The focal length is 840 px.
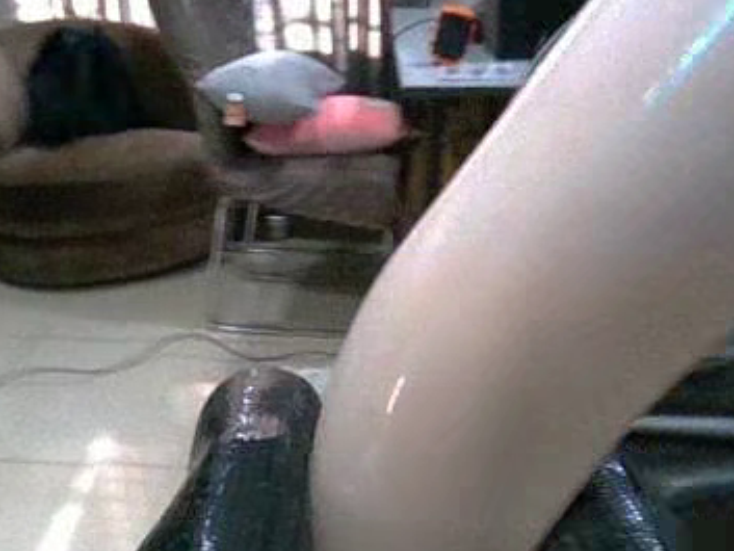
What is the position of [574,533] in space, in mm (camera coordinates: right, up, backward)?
(16, -20, -65)

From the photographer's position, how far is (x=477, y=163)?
0.067 m

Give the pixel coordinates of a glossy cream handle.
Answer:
(533, 377)

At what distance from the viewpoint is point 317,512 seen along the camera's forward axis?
0.073 meters

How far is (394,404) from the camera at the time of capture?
0.213 ft

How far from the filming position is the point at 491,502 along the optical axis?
6.3 cm

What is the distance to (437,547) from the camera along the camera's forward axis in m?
0.065

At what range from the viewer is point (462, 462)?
63 millimetres

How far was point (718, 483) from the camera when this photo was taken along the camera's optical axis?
886 millimetres

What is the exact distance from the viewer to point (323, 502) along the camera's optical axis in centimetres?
7.2

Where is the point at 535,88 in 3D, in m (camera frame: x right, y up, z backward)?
(0.014, 0.015, -0.071)
